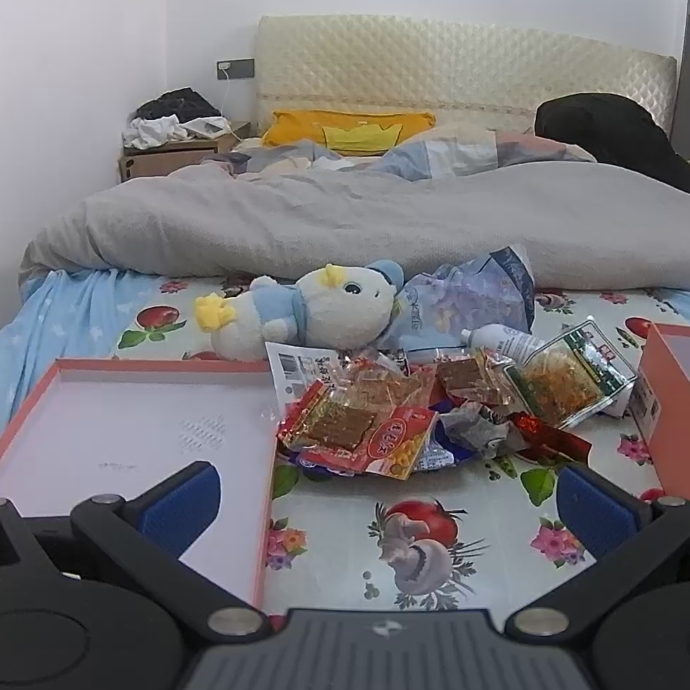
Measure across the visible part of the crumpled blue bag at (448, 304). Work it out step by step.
Real span ~ 19.4 cm
Edge pixels: (394, 315), (534, 287)
Span in pixels = sqrt((534 - 394)**2 + (315 - 287)**2) = 143 px
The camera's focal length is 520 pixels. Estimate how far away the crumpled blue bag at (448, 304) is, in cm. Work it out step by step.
Distance from the camera = focal length * real span / span in pixels = 520 * 19.4 / 143 = 70.5 cm
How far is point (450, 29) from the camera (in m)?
1.799
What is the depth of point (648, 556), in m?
0.073
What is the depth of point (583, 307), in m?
0.824
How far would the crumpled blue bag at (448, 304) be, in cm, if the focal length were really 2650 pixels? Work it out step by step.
Distance from the camera = focal length * real span / span in pixels = 2650 * 19.4 / 143 = 359.5 cm
